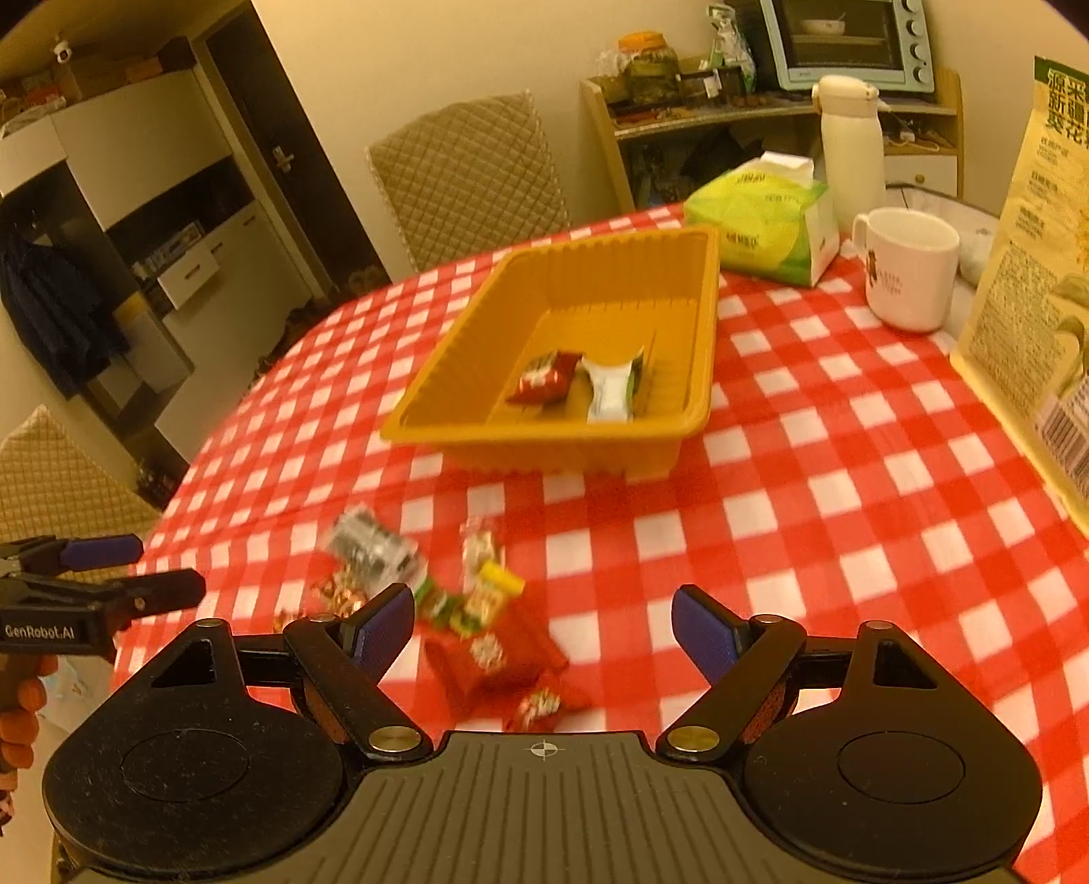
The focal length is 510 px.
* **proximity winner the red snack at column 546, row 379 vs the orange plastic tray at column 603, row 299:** red snack
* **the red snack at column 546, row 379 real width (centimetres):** 3.9
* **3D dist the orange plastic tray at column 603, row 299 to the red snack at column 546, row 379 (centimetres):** 15.7
